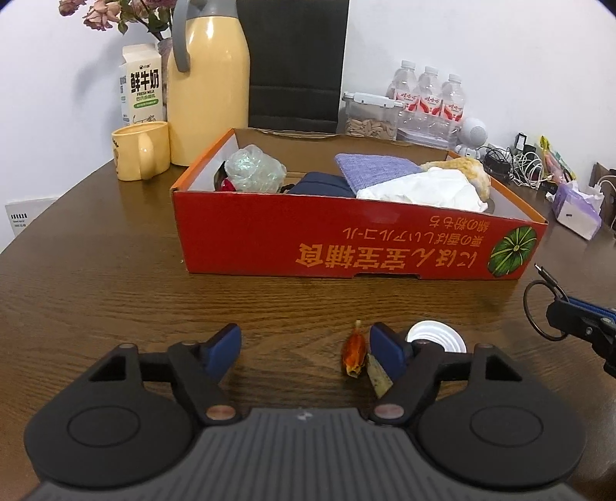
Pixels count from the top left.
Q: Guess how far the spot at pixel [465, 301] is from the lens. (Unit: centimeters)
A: 21.3 centimeters
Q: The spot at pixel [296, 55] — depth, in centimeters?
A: 44.3 centimeters
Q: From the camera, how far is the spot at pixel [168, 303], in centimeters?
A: 18.7 centimeters
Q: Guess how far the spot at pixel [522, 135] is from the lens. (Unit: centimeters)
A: 59.8 centimeters
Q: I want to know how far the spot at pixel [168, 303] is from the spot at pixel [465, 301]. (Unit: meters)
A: 0.234 meters
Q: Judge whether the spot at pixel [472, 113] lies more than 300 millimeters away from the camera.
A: yes
